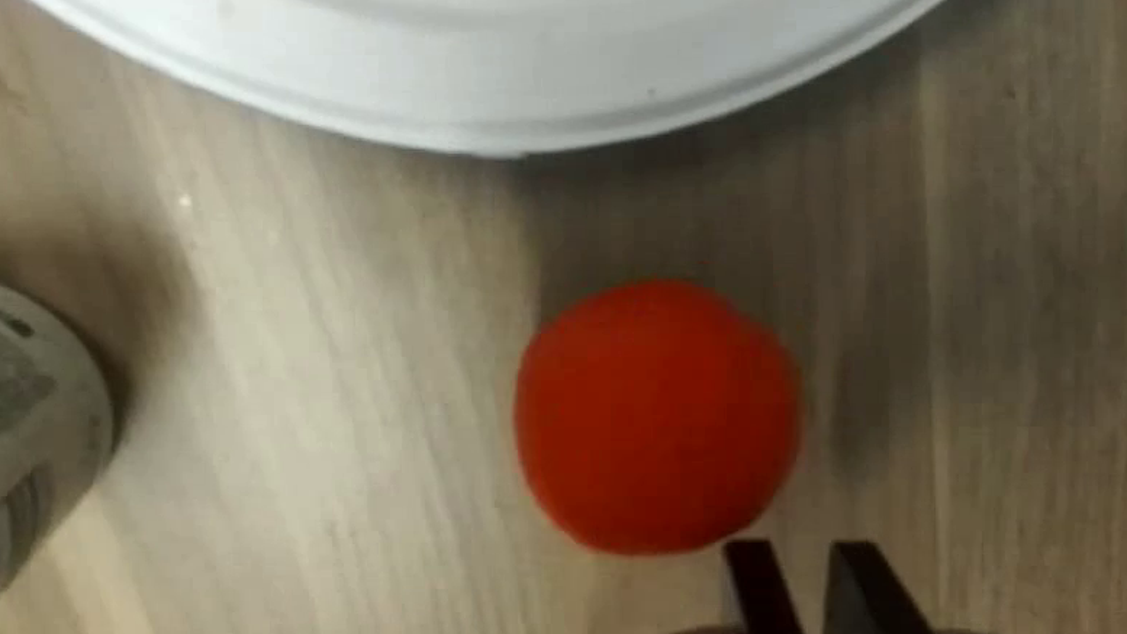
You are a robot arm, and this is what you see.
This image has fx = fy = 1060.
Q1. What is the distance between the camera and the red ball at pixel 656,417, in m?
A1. 0.145 metres from the camera.

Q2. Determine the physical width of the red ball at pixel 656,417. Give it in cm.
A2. I'd put it at 4.1 centimetres.

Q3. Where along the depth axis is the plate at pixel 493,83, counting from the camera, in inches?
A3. Estimated at 5.9 inches.

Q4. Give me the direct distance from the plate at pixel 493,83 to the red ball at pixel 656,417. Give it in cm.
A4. Roughly 5.3 centimetres in a straight line.

